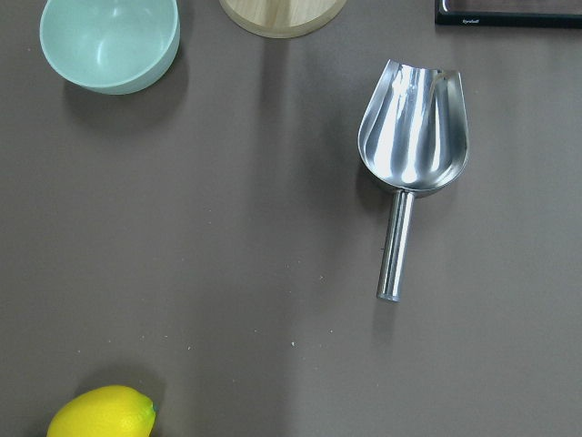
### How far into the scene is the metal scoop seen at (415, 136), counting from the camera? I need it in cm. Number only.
39.2

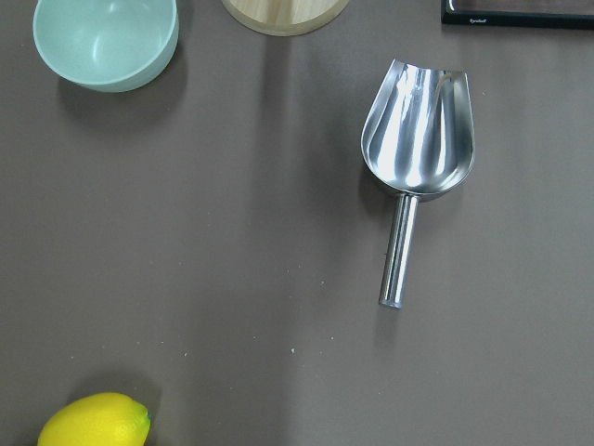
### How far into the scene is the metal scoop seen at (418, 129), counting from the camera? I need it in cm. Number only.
39.2

